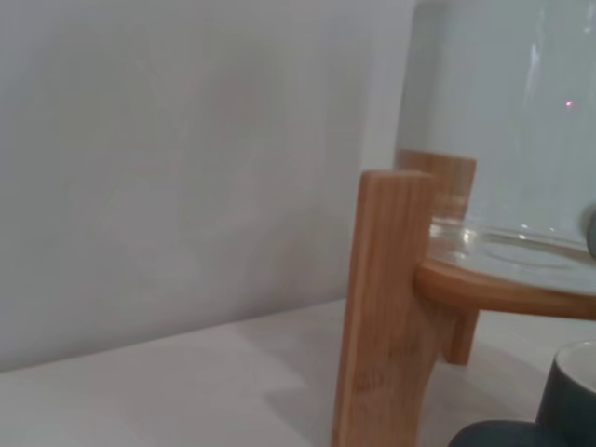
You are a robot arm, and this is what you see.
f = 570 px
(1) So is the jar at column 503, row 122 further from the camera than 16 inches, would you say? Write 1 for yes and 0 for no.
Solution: 0
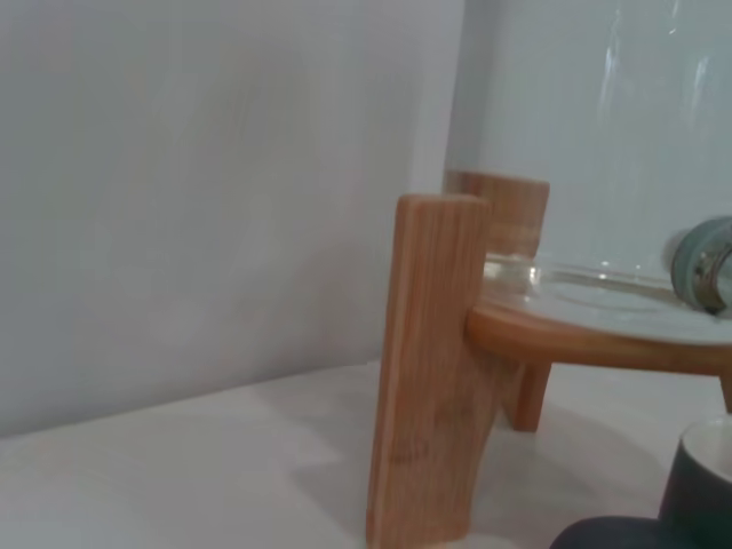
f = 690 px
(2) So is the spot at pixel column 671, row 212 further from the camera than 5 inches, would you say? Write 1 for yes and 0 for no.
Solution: 1
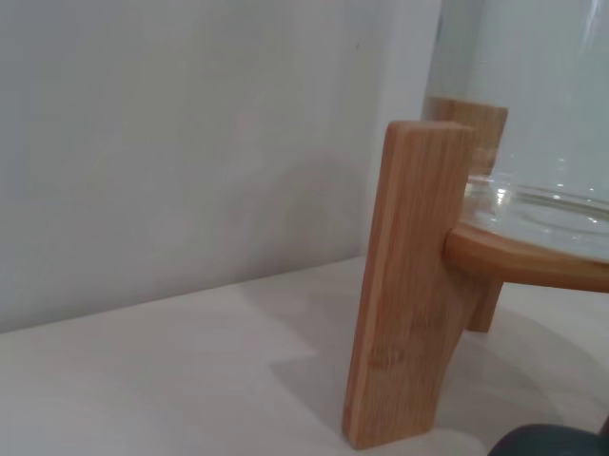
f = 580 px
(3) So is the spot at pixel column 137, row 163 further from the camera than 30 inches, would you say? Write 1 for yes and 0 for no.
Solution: 0
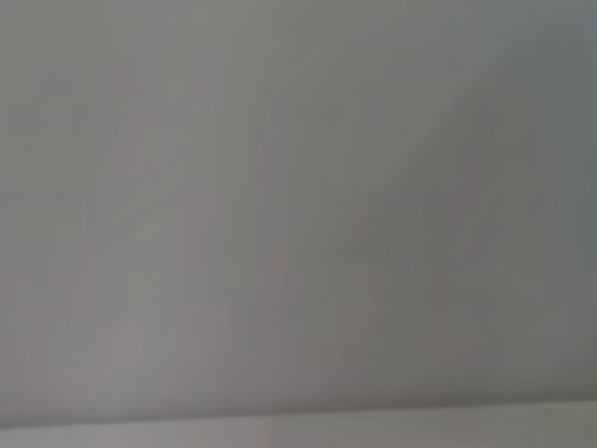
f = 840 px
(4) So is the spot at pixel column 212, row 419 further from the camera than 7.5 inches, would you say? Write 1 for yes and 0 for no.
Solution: 1
